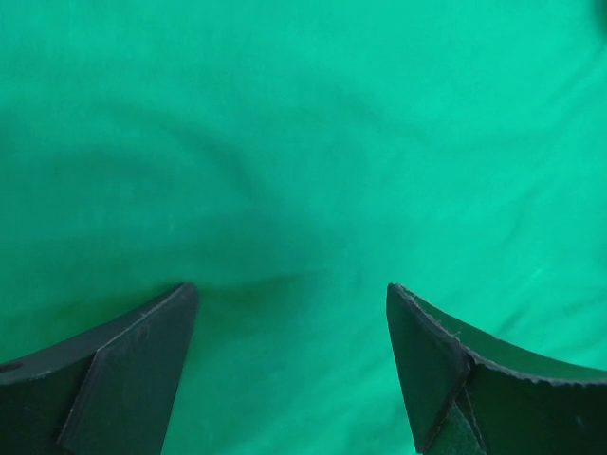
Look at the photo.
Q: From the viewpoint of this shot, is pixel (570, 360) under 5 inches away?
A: No
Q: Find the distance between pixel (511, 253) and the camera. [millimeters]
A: Roughly 235 millimeters.
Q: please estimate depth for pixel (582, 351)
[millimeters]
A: Its depth is about 296 millimeters.
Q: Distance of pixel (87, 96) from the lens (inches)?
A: Estimated at 4.8 inches.
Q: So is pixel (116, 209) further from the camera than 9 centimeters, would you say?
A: Yes
